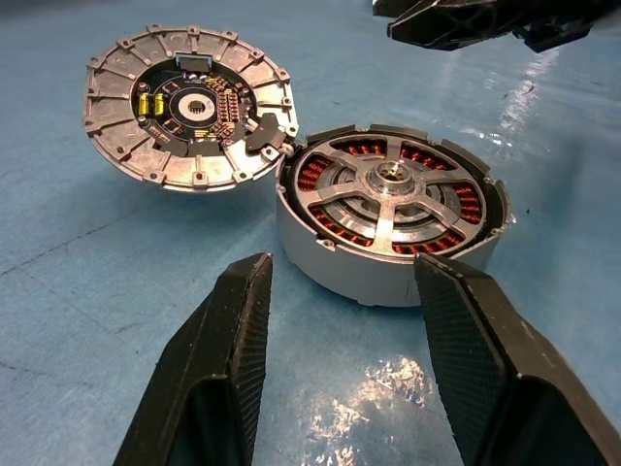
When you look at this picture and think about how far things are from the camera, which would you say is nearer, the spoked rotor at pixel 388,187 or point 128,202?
the spoked rotor at pixel 388,187
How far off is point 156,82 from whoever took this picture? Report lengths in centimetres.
about 18cm
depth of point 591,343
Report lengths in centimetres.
about 16cm
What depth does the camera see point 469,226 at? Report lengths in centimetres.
about 15cm
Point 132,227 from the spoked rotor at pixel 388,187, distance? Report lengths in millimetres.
about 119mm
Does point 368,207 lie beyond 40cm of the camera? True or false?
false
